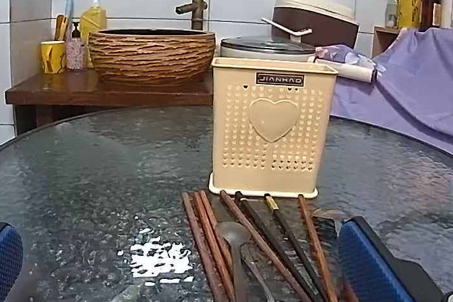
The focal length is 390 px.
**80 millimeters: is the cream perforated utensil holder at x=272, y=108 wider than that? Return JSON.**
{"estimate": true}

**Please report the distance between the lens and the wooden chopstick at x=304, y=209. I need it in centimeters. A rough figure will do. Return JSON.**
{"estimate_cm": 42}

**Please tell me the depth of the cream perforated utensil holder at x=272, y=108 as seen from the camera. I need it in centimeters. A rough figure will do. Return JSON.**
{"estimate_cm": 43}

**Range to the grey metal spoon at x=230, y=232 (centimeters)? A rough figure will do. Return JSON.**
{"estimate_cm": 37}

